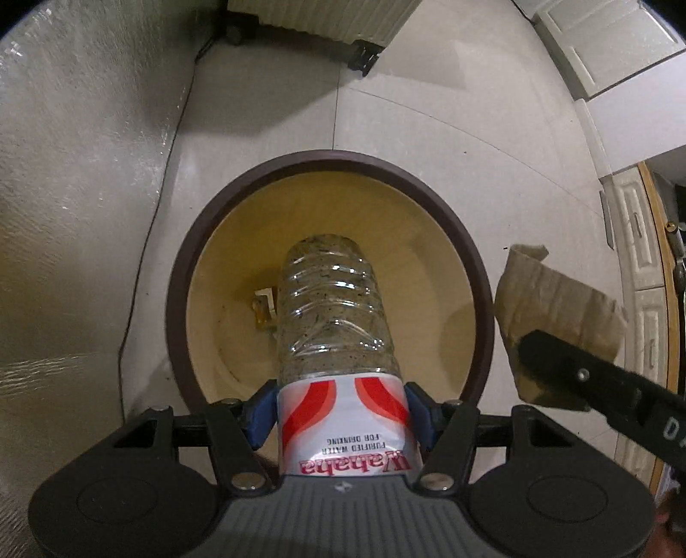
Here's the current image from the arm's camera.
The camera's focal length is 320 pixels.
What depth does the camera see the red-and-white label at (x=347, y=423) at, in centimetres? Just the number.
10.6

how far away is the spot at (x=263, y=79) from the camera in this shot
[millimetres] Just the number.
470

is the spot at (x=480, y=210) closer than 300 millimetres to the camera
no

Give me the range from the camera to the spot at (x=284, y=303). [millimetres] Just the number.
158

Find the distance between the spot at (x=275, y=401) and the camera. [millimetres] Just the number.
126

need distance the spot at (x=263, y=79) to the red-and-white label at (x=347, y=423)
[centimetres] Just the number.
62.1

